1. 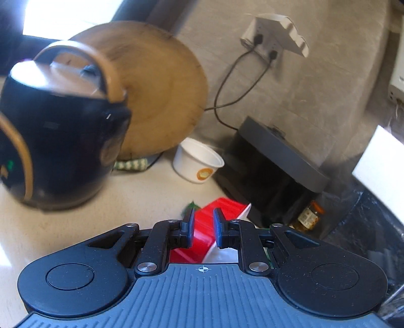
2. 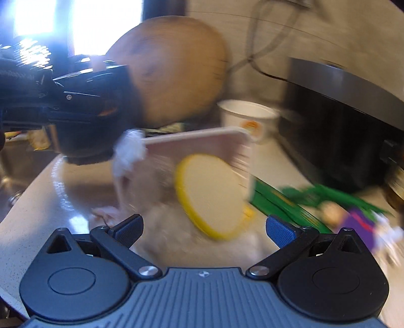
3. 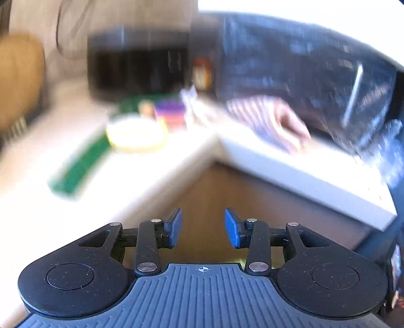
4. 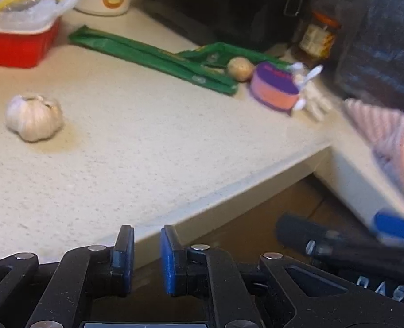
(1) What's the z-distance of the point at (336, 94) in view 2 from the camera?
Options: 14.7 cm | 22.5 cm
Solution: 22.5 cm
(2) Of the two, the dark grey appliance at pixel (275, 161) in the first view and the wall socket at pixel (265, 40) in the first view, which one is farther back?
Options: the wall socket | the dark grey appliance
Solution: the wall socket
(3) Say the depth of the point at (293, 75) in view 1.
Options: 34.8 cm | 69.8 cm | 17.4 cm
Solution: 69.8 cm
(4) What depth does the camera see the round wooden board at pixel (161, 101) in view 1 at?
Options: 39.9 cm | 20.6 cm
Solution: 39.9 cm
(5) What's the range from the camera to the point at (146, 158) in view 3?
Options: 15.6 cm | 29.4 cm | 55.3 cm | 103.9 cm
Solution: 29.4 cm
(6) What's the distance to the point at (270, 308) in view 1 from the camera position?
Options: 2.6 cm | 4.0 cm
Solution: 4.0 cm
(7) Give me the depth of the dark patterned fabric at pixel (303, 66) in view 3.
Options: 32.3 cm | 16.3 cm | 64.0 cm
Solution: 32.3 cm
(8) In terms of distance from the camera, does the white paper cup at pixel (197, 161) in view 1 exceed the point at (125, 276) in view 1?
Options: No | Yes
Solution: Yes
